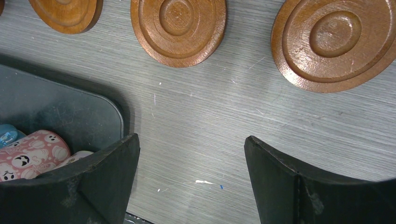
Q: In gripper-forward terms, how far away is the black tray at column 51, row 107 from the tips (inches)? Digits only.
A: 5.8
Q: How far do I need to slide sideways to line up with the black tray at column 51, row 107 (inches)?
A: left: 9.6
